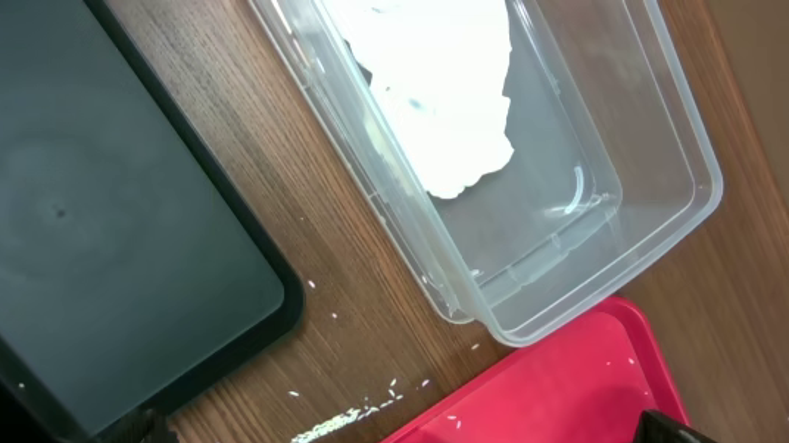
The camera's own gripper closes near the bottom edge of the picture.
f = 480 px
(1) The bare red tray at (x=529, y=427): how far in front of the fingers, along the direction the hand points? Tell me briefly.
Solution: Roughly 8.7 in ahead of the tips.
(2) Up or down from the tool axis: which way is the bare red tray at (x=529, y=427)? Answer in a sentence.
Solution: Shift down.
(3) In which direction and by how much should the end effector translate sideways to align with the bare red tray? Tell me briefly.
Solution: Close to 4.0 in to the right.
